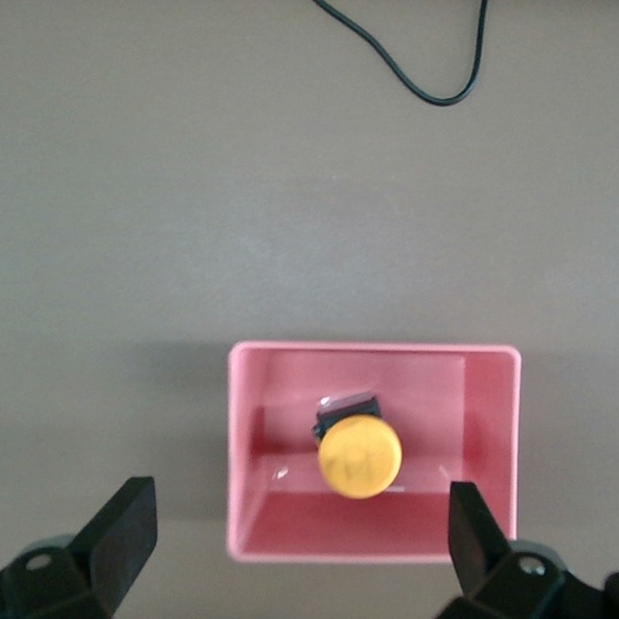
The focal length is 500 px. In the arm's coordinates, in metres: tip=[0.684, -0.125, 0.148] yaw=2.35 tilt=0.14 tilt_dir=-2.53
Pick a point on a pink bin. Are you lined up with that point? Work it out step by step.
Pink bin: at (449, 399)
Going straight down, the gripper lands at: (313, 426)
Offset right in the picture ≈ 0.086 m
Offset up in the picture ≈ 0.007 m
Picture right, in the arm's axes = (cos(yaw), sin(yaw)) = (cos(2.35), sin(2.35)) = (-0.703, 0.711)
Picture up, in the arm's axes = (-sin(yaw), cos(yaw)) = (-0.711, -0.703)
Move = offset right × picture right + offset up × picture up = 0.086 × (-0.703, 0.711) + 0.007 × (-0.711, -0.703) = (-0.065, 0.056) m
Target = tip + move = (0.684, -0.125) + (-0.065, 0.056) = (0.619, -0.069) m
Distance to move = √((-0.065)² + 0.056²) = 0.086 m
Lined up (within 0.02 m)? 0.086 ≥ 0.02, so no
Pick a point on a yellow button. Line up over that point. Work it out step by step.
Yellow button: at (360, 450)
Going straight down, the gripper lands at: (313, 426)
Offset right in the picture ≈ 0.023 m
Offset up in the picture ≈ -0.004 m
Picture right, in the arm's axes = (cos(yaw), sin(yaw)) = (cos(2.35), sin(2.35)) = (-0.703, 0.711)
Picture up, in the arm's axes = (-sin(yaw), cos(yaw)) = (-0.711, -0.703)
Move = offset right × picture right + offset up × picture up = 0.023 × (-0.703, 0.711) + (-0.004) × (-0.711, -0.703) = (-0.013, 0.019) m
Target = tip + move = (0.684, -0.125) + (-0.013, 0.019) = (0.671, -0.106) m
Distance to move = √((-0.013)² + 0.019²) = 0.023 m
Already lined up (within 0.02 m)? 0.023 ≥ 0.02, so no
